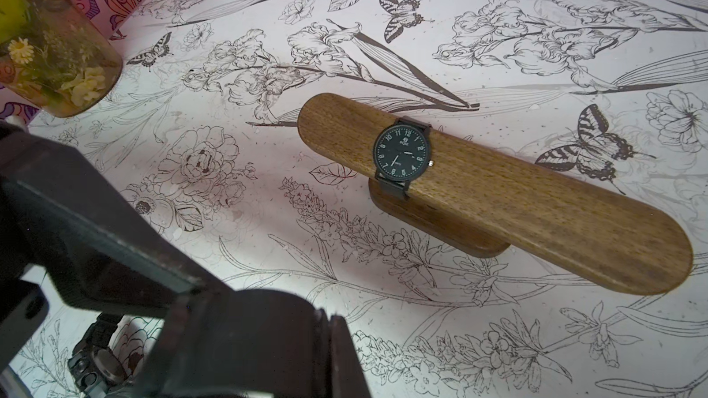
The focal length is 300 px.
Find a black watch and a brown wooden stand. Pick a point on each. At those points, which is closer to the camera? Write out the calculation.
Black watch: at (402, 144), depth ≈ 21.6 cm
Brown wooden stand: at (487, 200), depth ≈ 19.3 cm
Depths: 19.3 < 21.6
Closer to the camera: brown wooden stand
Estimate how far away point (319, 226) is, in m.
0.300
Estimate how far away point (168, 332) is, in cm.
7.1
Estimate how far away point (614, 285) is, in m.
0.161
